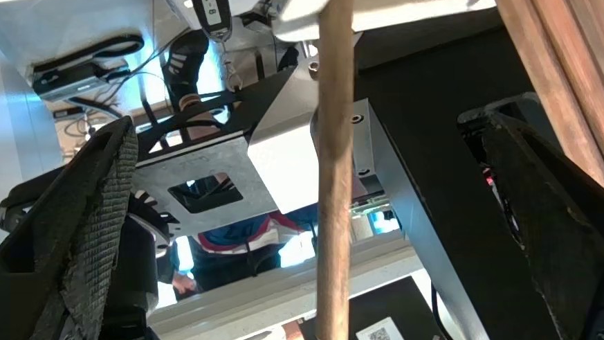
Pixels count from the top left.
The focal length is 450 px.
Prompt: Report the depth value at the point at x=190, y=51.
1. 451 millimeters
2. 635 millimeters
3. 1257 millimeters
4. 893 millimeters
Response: 3. 1257 millimeters

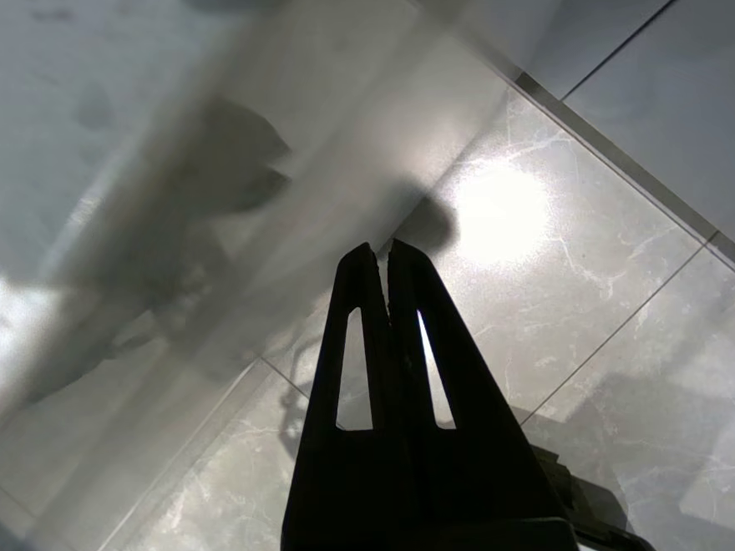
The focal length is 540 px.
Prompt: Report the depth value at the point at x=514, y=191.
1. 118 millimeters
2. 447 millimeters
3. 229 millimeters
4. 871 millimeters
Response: 4. 871 millimeters

